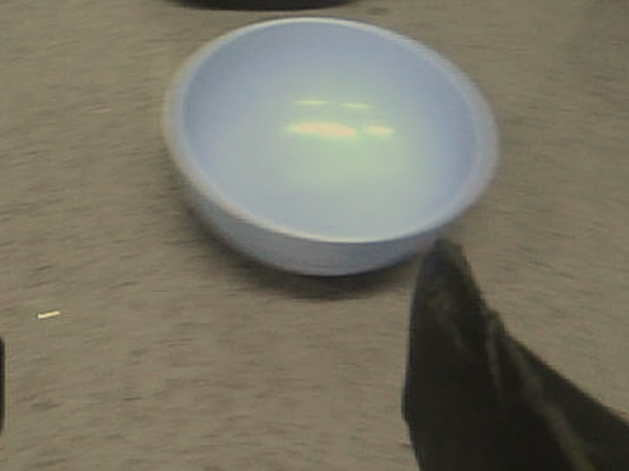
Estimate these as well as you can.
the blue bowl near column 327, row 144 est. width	132 mm
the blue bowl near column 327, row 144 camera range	404 mm
